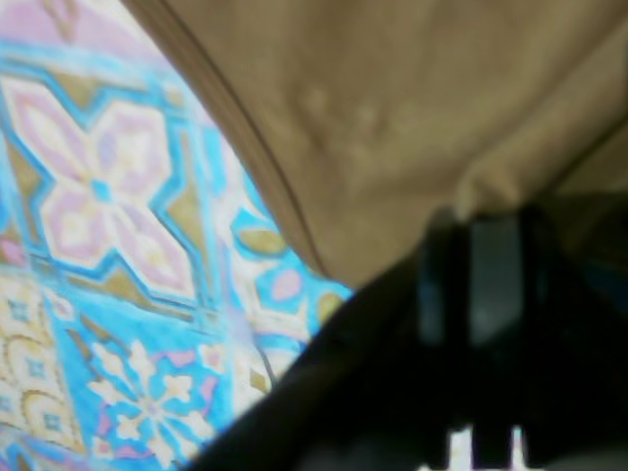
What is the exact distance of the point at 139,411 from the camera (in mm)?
280

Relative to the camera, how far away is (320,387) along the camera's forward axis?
0.253ft

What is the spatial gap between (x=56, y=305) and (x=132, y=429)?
0.196 ft

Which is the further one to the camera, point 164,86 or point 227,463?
point 164,86

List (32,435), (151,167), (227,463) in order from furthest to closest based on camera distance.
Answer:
(32,435)
(151,167)
(227,463)

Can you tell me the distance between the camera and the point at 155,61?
20.7 centimetres

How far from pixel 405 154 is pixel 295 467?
11.7cm

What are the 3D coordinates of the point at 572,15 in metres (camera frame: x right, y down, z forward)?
(0.055, -0.048, 0.126)

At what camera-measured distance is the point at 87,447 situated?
31.1 cm

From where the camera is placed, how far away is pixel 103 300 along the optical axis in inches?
10.41

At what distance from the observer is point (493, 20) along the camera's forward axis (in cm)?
14.2

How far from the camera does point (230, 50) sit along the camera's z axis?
189 mm

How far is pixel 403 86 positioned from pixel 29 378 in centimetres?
23.2

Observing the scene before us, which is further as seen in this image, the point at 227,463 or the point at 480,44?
the point at 480,44

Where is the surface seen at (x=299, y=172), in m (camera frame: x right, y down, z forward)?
(-0.003, -0.018, 0.190)

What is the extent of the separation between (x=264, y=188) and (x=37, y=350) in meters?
0.156

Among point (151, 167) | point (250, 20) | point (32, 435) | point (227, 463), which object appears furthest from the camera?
point (32, 435)

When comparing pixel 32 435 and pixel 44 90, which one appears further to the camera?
pixel 32 435

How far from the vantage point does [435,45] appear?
154mm

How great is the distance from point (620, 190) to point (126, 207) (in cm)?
16.9

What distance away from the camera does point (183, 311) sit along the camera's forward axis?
9.55 inches

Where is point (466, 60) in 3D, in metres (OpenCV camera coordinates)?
(0.037, -0.043, 0.150)

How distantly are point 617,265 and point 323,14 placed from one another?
0.100 m
